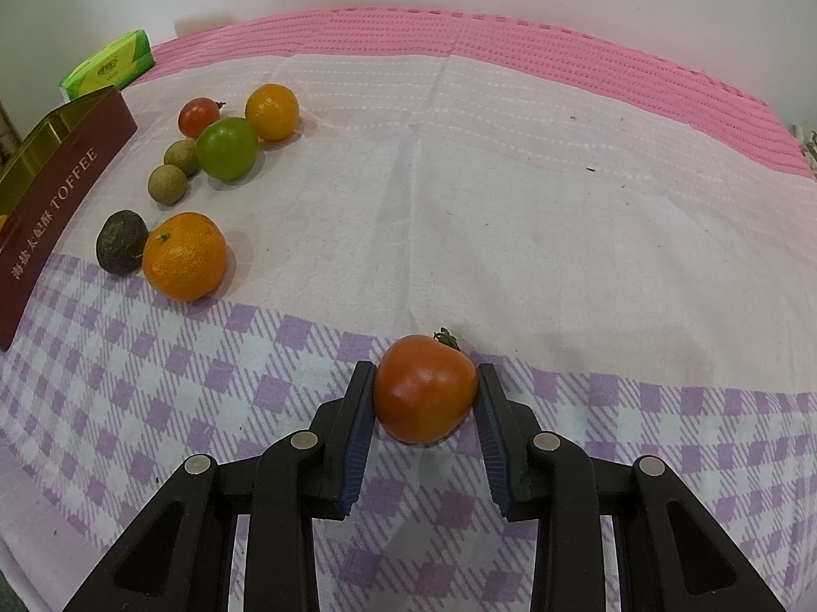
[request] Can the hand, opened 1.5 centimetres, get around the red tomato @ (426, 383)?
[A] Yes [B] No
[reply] B
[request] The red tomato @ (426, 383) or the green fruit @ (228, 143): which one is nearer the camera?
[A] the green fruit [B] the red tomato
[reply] B
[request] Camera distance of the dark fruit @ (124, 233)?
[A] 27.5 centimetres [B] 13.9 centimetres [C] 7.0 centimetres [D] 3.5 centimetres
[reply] B
